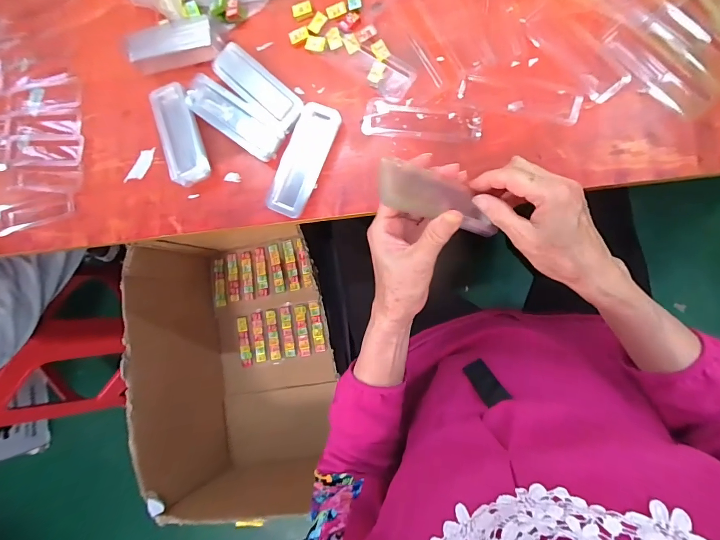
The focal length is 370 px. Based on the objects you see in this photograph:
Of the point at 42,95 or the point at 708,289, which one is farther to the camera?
the point at 708,289

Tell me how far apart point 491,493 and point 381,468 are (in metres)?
0.153

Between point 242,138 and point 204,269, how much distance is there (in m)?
0.542

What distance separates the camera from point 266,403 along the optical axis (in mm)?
949

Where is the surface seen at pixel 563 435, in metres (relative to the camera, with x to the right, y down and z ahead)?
(0.157, 0.128, 0.283)

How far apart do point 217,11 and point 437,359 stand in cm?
56.3

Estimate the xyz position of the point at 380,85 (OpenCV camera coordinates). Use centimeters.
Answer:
(2.6, -22.6, 45.4)

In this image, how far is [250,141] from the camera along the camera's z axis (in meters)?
0.481

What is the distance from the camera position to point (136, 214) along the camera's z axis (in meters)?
0.534

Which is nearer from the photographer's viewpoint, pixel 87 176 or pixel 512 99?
pixel 512 99

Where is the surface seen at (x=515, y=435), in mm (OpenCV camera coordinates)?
(129, 137, 303)

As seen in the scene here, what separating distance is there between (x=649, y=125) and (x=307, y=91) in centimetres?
39.9

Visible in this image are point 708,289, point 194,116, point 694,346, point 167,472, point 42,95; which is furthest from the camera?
point 708,289

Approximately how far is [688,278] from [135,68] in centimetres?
130.2

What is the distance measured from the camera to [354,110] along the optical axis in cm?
45.7

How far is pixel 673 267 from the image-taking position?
969 mm

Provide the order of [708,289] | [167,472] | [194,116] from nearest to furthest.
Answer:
1. [194,116]
2. [167,472]
3. [708,289]

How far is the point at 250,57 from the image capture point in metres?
0.498

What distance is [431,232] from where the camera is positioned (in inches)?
12.67

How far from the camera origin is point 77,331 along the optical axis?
1.419 m

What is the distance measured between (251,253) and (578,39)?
30.80 inches

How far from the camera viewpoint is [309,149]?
1.511 ft

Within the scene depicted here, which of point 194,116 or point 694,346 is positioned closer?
point 694,346
